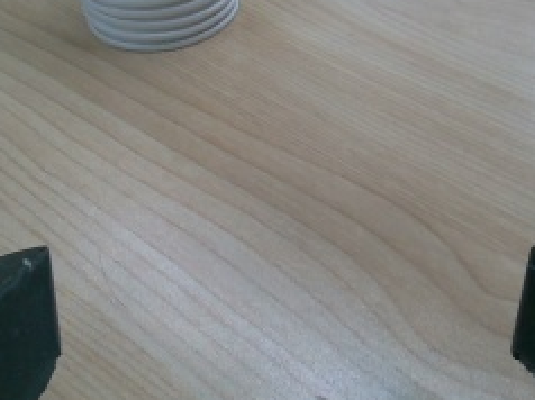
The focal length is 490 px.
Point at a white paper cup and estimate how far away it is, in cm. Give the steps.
Pixel: (158, 7)
Opposite edges: (84, 8), (237, 8)
Apparent span = 237 - 84 = 153 px
Real span ≈ 6.6 cm
Depth = focal length × real span / apparent span = 490 × 6.6 / 153 = 21.1 cm
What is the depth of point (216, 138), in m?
0.179
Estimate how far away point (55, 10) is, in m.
0.237
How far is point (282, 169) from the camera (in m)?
0.169
